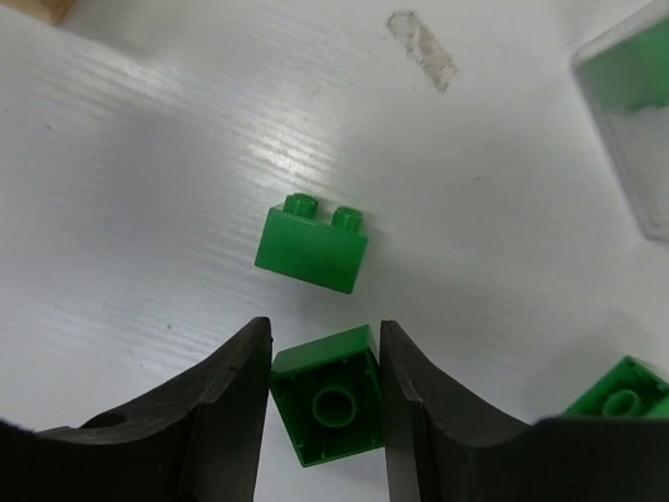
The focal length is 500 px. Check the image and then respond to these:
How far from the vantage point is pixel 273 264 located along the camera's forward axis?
0.15m

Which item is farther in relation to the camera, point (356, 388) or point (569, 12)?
point (569, 12)

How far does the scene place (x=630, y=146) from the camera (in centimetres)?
17.0

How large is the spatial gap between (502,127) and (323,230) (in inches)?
2.96

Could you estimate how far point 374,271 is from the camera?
7.22 inches

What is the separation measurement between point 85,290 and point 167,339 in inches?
1.43

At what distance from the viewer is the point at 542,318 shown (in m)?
0.18

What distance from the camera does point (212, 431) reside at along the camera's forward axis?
3.18 inches

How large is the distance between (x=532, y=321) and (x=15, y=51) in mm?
210

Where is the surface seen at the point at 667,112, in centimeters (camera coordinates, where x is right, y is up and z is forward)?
(11.4, 4.7, 16.7)

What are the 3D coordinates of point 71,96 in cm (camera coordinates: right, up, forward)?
(-9.4, 5.5, 18.0)

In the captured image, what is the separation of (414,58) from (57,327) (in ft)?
0.55

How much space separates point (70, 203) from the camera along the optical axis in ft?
0.61

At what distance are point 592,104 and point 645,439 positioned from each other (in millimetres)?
163

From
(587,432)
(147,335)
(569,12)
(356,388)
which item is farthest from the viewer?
(147,335)

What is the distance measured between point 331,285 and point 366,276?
0.109 feet

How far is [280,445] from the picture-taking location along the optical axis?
0.20 m

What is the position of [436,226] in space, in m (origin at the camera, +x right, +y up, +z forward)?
(0.037, 0.009, 0.180)

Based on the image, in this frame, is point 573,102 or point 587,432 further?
point 573,102

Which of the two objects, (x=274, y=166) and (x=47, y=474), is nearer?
(x=47, y=474)

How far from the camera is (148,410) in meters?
0.08

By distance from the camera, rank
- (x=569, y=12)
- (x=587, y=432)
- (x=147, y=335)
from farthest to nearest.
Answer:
(x=147, y=335) > (x=569, y=12) > (x=587, y=432)

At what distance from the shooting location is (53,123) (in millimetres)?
182
